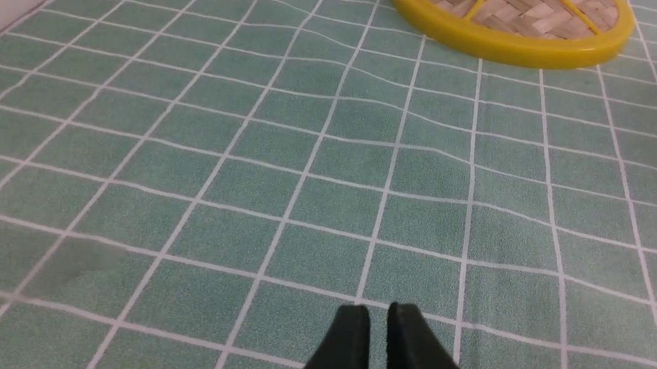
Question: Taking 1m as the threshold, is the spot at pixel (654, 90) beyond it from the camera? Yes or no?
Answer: no

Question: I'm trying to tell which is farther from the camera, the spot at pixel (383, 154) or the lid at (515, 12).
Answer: the lid at (515, 12)

